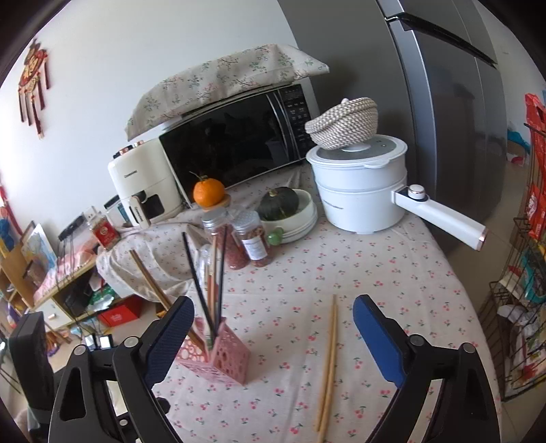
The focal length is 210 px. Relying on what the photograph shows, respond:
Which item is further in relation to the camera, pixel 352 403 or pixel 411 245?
pixel 411 245

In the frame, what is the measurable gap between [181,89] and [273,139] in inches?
12.24

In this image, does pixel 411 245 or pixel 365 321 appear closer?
pixel 365 321

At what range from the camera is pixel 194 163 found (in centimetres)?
54.9

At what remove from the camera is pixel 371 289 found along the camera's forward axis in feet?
1.117

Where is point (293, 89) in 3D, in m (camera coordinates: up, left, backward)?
(0.440, -0.054, -0.498)

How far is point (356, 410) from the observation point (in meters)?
0.190

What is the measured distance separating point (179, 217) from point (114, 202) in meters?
0.333

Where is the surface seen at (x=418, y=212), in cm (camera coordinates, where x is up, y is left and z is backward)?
(5.0, -26.8, -32.3)

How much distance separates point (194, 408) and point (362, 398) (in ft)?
0.850

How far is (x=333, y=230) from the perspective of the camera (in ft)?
1.640

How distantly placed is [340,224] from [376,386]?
0.348 m

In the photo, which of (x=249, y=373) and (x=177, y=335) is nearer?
(x=177, y=335)

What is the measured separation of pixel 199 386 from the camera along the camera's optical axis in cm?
27.7

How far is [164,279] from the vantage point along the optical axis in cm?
69.6

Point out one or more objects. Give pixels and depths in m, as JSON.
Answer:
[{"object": "cherry-print desk", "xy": [392, 273], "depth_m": 0.347}]

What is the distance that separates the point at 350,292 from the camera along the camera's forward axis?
13.88 inches

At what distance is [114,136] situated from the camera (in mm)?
658
